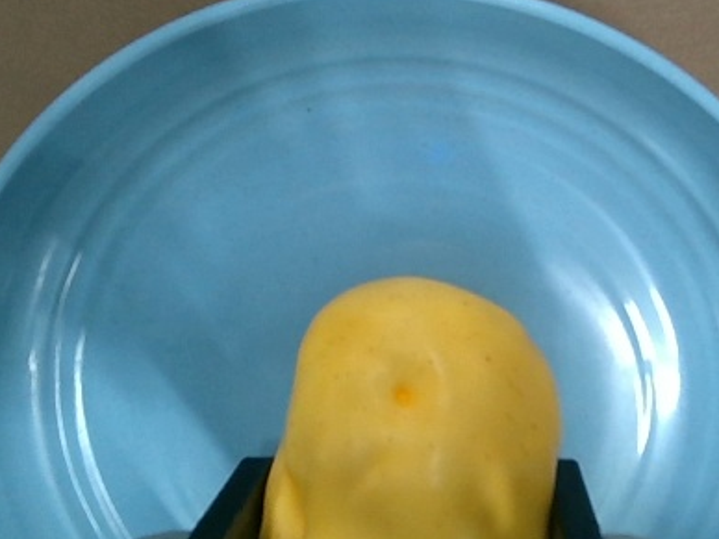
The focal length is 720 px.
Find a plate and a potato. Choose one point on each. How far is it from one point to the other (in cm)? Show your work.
Plate: at (419, 102), depth ~ 15.2 cm
Potato: at (412, 419), depth ~ 12.6 cm
Gap in the image plane ~ 6.1 cm
Depth gap = 15.2 - 12.6 = 2.6 cm
Straight-line distance = sqrt(gap in the image plane**2 + depth gap**2) = sqrt(6.1**2 + 2.6**2) = 6.6 cm
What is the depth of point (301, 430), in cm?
13.2
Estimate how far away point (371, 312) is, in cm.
13.6
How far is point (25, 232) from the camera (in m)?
0.15
